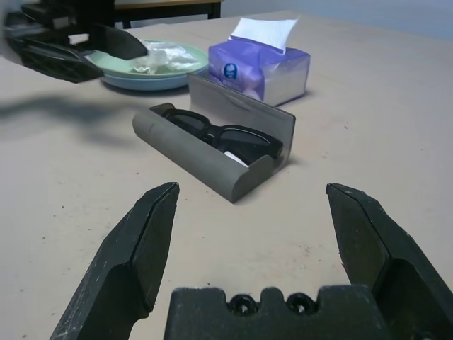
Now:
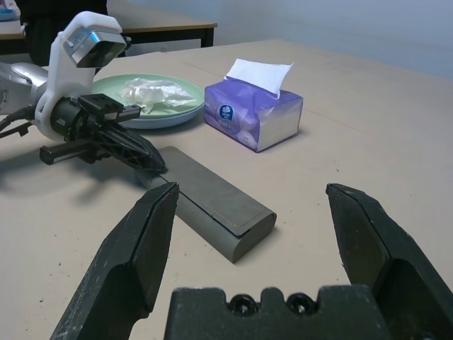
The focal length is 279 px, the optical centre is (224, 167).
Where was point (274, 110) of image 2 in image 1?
[280, 66]
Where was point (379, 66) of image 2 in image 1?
[393, 34]
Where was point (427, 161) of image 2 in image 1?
[441, 120]
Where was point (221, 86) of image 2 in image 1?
[225, 45]
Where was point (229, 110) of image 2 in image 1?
[233, 68]
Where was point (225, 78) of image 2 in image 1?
[229, 38]
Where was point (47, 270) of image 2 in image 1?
[50, 212]
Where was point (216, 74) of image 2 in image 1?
[222, 42]
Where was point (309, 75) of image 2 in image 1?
[319, 43]
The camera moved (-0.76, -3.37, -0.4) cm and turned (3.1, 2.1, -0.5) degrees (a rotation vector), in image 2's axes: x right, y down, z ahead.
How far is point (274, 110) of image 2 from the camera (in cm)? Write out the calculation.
Match in image 1: (280, 66)
Lens distortion: small
With the camera's turn undone = (280, 66) rotated by (-3.1, -2.1, 0.5) degrees = (269, 84)
Shift in y = 84 − 110 = -26 px
Pixels from centre = 84 − 167 = -83 px
Depth = (focal length × move down − pixels from centre × move ahead) / shift = (279 × (-3.37) − (-83) × (-0.4)) / (-26) = (-940.23 − 33.2) / (-26) = -973.43 / (-26) = 37.4 cm
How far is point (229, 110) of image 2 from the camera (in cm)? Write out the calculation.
Match in image 1: (233, 68)
Lens distortion: small
With the camera's turn undone = (233, 68) rotated by (-3.1, -2.1, 0.5) degrees = (223, 85)
Shift in y = 85 − 110 = -25 px
Pixels from centre = 85 − 167 = -82 px
Depth = (focal length × move down − pixels from centre × move ahead) / shift = (279 × (-3.37) − (-82) × (-0.4)) / (-25) = (-940.23 − 32.8) / (-25) = -973.03 / (-25) = 38.9 cm
